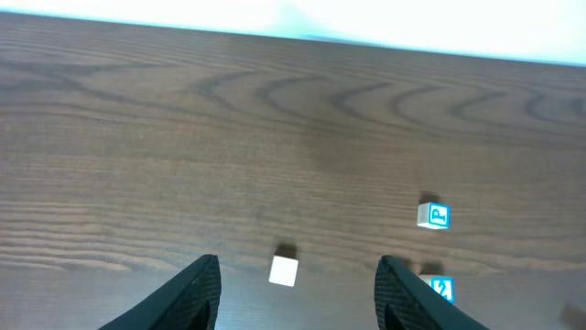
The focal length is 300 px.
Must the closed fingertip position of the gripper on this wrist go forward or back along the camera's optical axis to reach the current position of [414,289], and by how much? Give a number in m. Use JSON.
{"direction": "back", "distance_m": 0.025}

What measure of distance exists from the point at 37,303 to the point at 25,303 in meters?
0.01

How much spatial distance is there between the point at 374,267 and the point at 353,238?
4.6 cm

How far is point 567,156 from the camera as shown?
1.572 feet

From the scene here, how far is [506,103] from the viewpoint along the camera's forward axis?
0.49 m

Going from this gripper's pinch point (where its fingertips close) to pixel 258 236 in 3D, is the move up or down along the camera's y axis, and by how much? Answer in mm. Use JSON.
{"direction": "down", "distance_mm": 61}

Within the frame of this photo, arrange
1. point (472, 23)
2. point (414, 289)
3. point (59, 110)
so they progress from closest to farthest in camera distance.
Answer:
point (414, 289) < point (59, 110) < point (472, 23)

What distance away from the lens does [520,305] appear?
41.1 centimetres

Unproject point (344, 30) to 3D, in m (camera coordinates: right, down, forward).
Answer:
(0.078, -0.211, 0.465)

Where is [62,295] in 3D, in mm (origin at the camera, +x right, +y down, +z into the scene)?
(-278, 156, 352)

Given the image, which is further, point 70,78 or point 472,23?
point 472,23

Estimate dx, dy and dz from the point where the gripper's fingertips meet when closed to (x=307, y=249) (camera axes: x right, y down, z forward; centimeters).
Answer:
(1.7, 7.9, 30.2)

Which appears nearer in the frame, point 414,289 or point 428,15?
point 414,289

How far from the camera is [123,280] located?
14.29 inches

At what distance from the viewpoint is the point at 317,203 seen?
0.41 metres

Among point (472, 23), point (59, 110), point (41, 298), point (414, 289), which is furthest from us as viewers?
point (472, 23)

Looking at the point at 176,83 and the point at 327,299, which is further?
the point at 176,83

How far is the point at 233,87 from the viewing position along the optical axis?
444 mm

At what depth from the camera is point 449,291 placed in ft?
1.23

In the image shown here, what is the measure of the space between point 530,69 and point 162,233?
2.133 feet

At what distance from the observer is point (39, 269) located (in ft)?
1.17

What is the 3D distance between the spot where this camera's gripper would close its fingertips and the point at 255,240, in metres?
0.31

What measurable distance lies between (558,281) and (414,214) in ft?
0.76

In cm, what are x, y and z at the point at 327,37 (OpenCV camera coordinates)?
(5.2, -20.7, 48.1)

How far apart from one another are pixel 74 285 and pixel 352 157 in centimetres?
39.4

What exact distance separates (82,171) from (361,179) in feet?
1.24

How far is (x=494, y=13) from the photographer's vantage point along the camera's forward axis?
0.42 m
